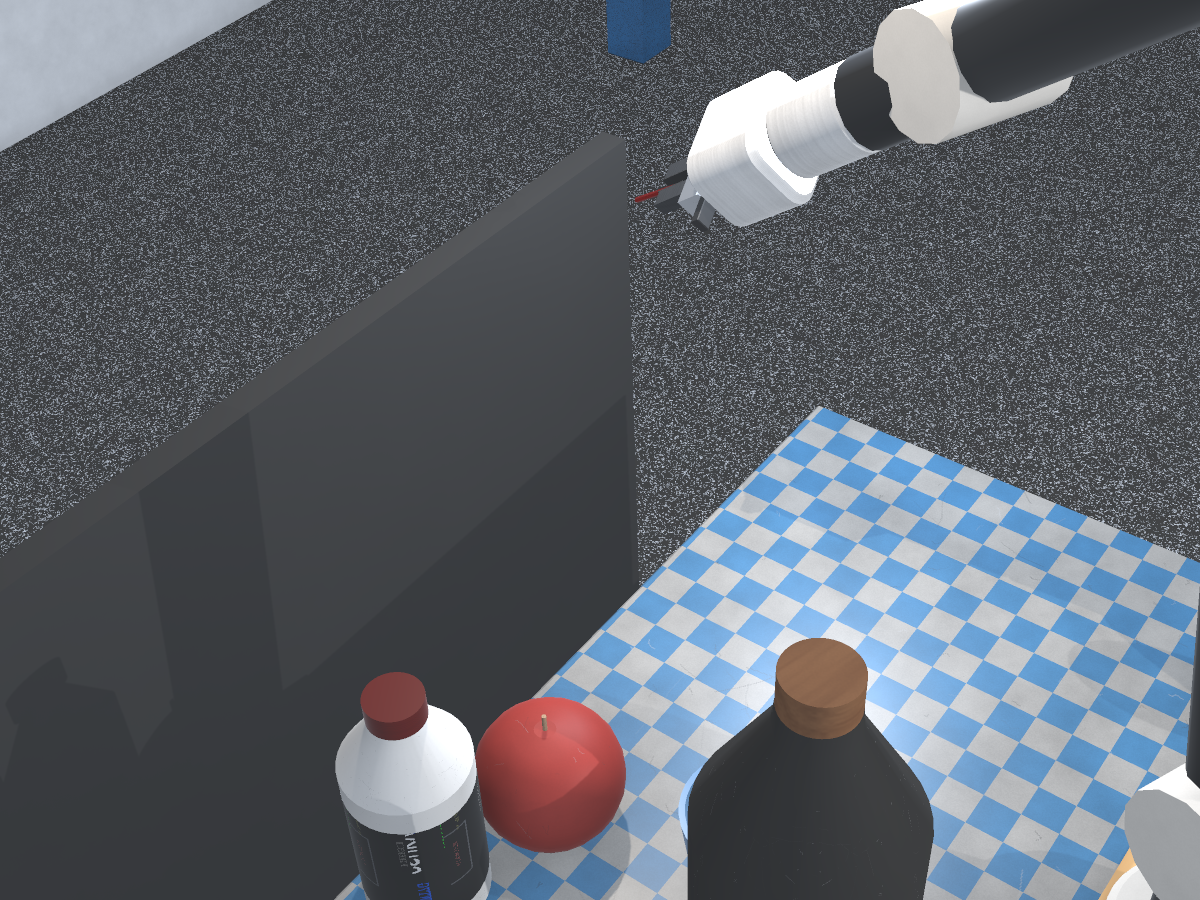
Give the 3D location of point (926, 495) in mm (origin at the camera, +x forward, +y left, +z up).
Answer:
(1027, -214, -30)

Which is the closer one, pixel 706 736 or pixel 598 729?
pixel 598 729

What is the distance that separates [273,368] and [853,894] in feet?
1.66

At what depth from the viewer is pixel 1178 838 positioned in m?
0.67

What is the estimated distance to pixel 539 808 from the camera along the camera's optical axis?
784 mm

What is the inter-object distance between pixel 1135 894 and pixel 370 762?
37.4 cm

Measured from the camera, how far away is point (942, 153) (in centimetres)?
306.9

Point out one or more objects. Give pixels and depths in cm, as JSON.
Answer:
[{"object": "bottle", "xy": [413, 797], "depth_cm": 72.7}]

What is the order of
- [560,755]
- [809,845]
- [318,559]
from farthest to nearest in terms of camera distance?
1. [318,559]
2. [560,755]
3. [809,845]

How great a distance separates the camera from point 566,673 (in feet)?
3.03

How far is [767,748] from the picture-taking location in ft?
1.73

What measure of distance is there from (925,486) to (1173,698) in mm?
215

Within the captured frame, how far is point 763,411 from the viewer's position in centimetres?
249.6

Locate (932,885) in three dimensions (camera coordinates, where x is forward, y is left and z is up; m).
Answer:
(0.806, -0.171, -0.224)

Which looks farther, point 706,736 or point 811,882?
point 706,736

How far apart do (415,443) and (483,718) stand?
1.013 ft

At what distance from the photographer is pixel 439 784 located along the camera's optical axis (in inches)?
28.78

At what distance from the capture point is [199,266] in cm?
286.9
